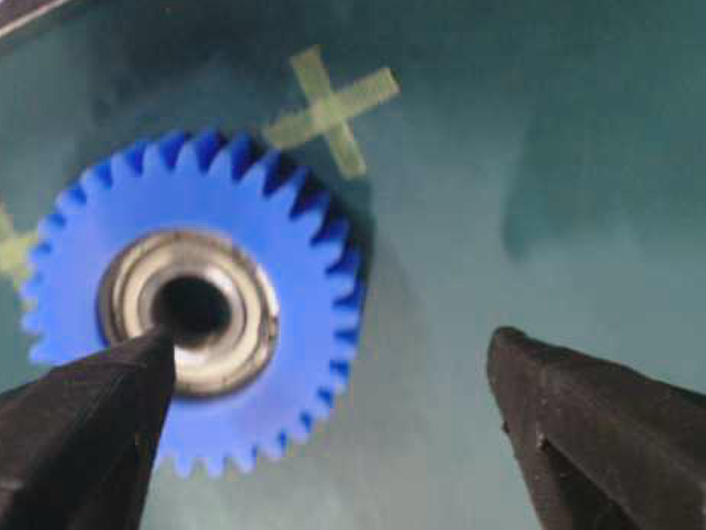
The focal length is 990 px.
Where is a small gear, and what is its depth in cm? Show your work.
Position in the image: (201, 236)
Edges: (73, 186), (333, 399)
Apparent size = sqrt((333 - 73)^2 + (399 - 186)^2) = 336 px
True size: about 6.5 cm
Distance = focal length * true size / apparent size = 990 * 6.5 / 336 = 19.2 cm
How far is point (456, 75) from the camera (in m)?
0.182
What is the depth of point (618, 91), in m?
0.177
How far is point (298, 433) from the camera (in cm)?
19.4
